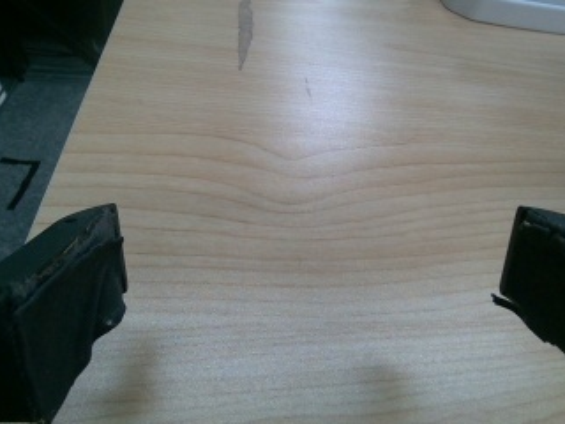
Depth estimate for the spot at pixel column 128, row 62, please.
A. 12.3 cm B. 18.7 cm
B
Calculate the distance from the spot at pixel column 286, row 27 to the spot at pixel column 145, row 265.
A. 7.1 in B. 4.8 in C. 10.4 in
A
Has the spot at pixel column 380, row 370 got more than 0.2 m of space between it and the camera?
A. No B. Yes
A
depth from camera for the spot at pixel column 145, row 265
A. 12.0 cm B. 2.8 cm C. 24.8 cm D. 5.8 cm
A
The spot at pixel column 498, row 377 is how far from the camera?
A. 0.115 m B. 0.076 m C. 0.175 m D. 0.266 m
A
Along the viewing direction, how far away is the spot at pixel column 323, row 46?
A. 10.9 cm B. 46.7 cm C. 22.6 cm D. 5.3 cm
C
